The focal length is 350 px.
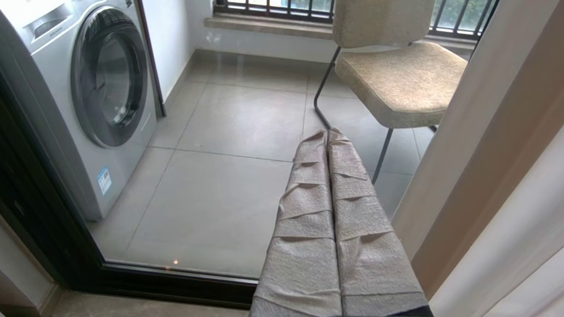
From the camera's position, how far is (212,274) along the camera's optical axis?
3.533 feet

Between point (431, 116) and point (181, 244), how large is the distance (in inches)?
38.97

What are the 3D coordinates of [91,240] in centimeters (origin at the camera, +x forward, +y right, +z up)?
(102.5, -53.7, -23.3)

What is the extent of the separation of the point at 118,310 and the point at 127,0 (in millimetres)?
979

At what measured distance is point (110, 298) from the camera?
1.071m

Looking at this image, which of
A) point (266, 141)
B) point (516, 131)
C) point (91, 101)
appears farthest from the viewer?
point (266, 141)

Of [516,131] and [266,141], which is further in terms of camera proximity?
[266,141]

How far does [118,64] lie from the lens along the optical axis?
120.7 centimetres

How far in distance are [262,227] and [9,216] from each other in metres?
0.729

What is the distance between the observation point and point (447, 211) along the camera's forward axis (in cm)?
46.3

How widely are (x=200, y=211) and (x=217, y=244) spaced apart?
159mm

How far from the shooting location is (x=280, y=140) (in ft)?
5.246

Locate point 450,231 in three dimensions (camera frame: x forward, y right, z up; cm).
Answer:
(48.5, 23.6, -10.2)

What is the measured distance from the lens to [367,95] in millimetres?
1322

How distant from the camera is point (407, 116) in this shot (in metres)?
1.239

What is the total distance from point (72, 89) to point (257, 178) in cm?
71.3

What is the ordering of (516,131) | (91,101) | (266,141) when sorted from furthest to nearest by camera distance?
(266,141)
(91,101)
(516,131)

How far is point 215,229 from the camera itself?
128.9 cm

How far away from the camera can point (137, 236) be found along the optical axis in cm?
126.0

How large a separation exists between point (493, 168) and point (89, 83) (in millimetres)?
1053

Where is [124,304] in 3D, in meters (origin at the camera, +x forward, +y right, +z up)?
(1.064, -0.461, -0.430)

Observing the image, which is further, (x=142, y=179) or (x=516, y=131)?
(x=142, y=179)

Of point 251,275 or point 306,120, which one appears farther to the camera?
point 306,120
